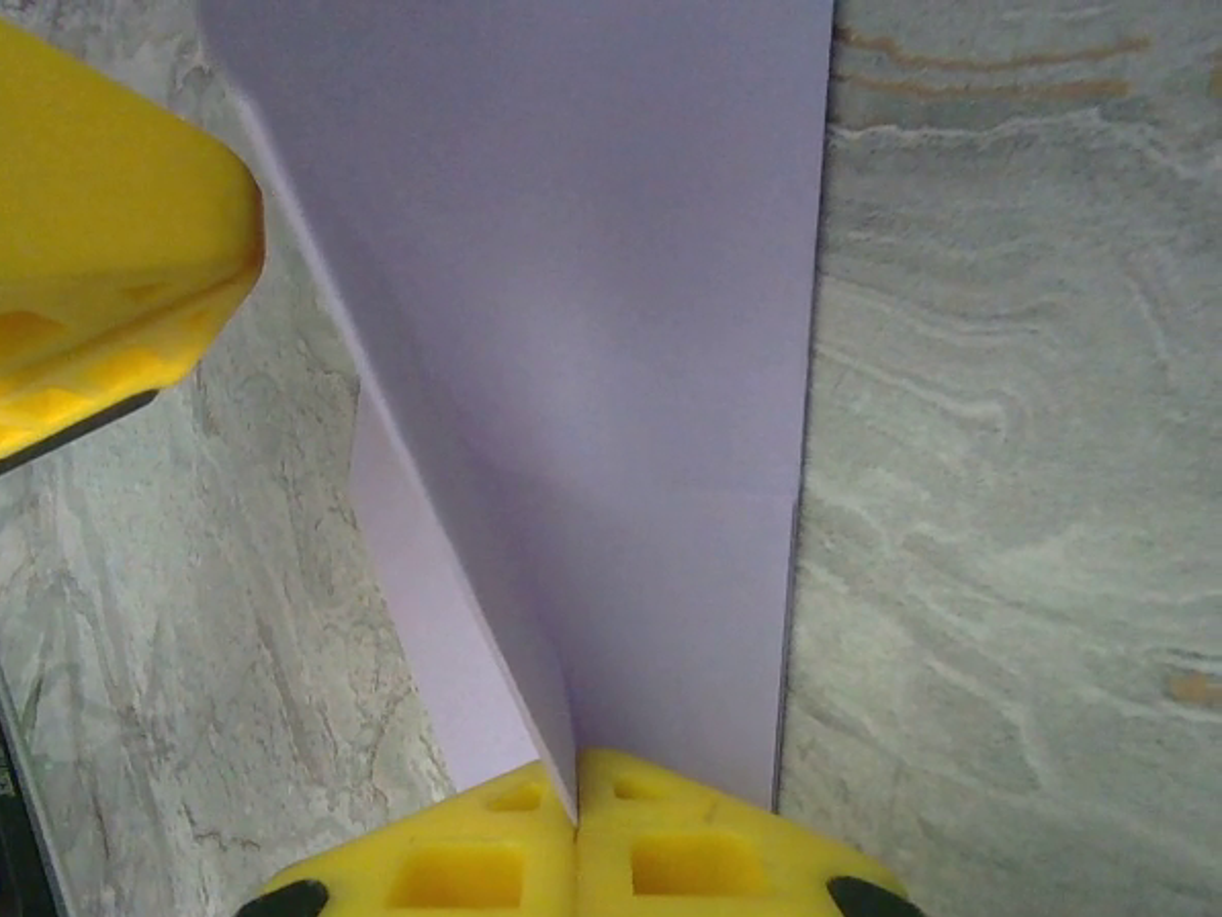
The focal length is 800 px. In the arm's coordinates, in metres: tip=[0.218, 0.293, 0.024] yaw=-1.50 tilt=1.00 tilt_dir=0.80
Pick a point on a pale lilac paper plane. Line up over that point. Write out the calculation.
Pale lilac paper plane: pixel (551, 199)
Spot straight below the gripper: (633, 786)
Offset right in the picture ~ -0.005 m
Offset up in the picture ~ 0.082 m
Picture right, in the arm's axes = (cos(yaw), sin(yaw)) = (cos(-1.50), sin(-1.50)) = (0.071, -0.997)
Picture up, in the arm's axes = (-sin(yaw), cos(yaw)) = (0.997, 0.071)
Move = offset right * picture right + offset up * picture up = -0.005 * (0.071, -0.997) + 0.082 * (0.997, 0.071) = (0.081, 0.011) m
Goal = tip + move = (0.218, 0.293) + (0.081, 0.011) = (0.299, 0.304) m
Distance to move = sqrt(0.081**2 + 0.011**2) = 0.082 m
Lined up already (within 0.02 m)? 0.082 >= 0.02, so no
